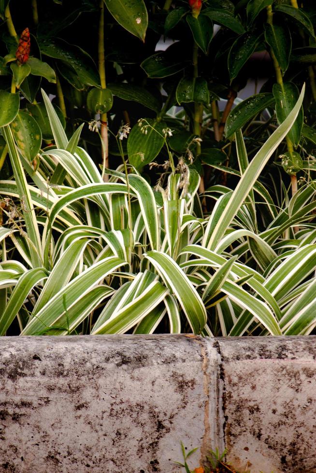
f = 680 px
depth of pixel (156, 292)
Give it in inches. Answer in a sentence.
I'd say 41.1 in.
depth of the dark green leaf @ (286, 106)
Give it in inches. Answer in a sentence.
I'd say 52.4 in.
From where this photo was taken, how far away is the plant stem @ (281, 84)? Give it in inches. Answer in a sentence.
That's 53.8 in.
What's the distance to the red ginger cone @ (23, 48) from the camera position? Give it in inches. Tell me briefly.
46.7 in from the camera.
